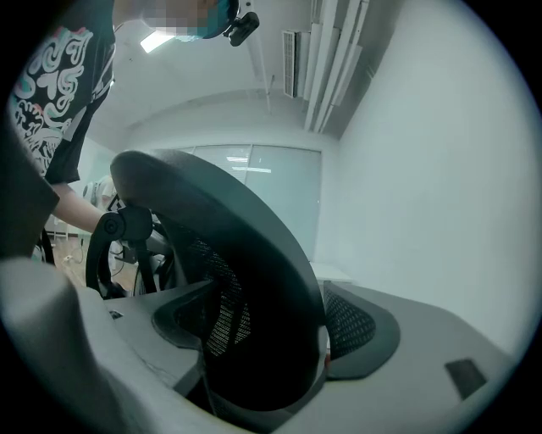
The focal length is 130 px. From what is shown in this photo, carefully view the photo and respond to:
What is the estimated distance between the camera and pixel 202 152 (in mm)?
1919

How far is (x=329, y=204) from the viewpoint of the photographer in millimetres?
1649

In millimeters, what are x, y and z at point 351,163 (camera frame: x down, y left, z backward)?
(-636, -965, -1342)

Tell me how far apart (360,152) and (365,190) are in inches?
18.00

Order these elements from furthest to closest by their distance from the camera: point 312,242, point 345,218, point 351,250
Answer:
point 312,242 → point 345,218 → point 351,250

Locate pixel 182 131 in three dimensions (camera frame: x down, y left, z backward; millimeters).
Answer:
(-1711, 1812, -2021)

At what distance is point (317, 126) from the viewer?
65.51 inches

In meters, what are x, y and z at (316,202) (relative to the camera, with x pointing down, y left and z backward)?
(-0.185, -0.614, -1.687)

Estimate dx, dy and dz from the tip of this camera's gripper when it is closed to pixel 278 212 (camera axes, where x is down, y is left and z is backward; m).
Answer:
(-0.098, -0.099, -1.609)

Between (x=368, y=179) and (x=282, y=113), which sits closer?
(x=368, y=179)

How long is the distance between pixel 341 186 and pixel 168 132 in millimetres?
3574

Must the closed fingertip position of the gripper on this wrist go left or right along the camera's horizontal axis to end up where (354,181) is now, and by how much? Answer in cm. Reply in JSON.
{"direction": "right", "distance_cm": 93.1}

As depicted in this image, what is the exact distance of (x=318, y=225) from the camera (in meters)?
1.64

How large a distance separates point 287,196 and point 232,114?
6.171ft

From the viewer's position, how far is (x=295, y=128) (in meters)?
1.81

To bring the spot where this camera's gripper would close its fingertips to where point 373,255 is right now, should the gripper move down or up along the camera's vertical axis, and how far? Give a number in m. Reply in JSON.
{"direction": "down", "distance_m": 0.262}

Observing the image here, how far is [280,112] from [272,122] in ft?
0.93

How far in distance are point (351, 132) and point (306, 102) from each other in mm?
1026

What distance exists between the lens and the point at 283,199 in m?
1.73

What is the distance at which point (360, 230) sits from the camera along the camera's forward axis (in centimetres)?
107.0

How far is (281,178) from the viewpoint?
1.76 meters

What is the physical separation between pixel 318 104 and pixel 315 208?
4.732 ft

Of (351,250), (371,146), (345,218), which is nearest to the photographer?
(371,146)

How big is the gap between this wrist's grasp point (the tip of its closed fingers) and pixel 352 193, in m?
1.53

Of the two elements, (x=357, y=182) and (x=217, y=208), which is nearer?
(x=217, y=208)

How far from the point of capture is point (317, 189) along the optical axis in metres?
1.70

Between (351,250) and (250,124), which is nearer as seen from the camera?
(351,250)
